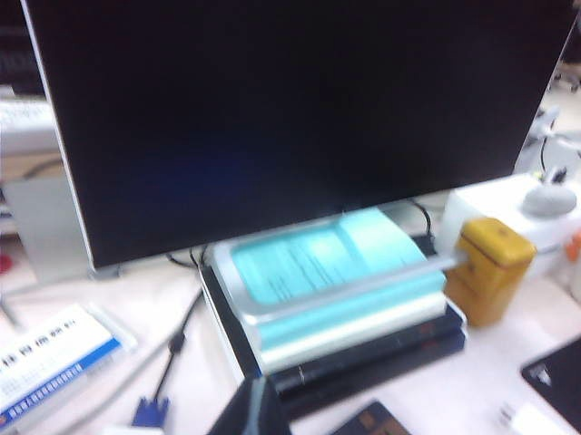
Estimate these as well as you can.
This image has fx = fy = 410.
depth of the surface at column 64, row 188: 52.0 centimeters.
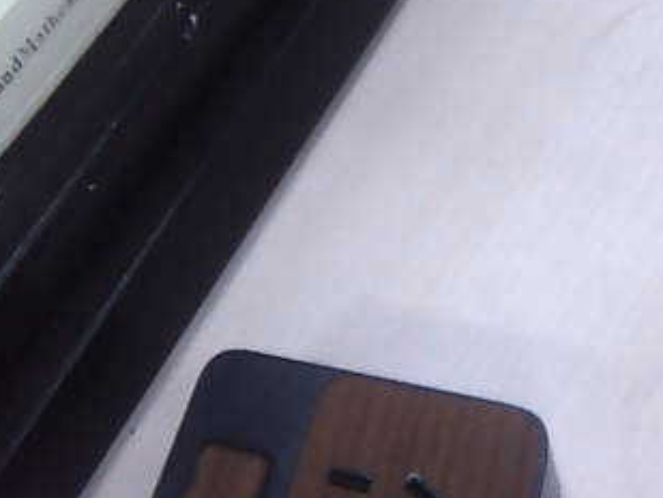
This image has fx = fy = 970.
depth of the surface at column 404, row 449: 16.3 centimeters.
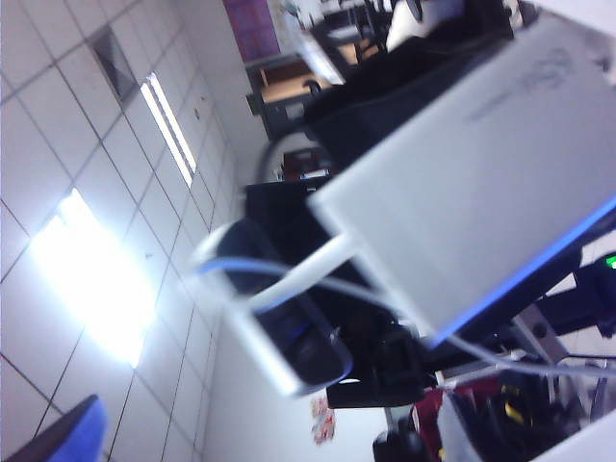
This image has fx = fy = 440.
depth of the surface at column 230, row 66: 610.3 centimeters.
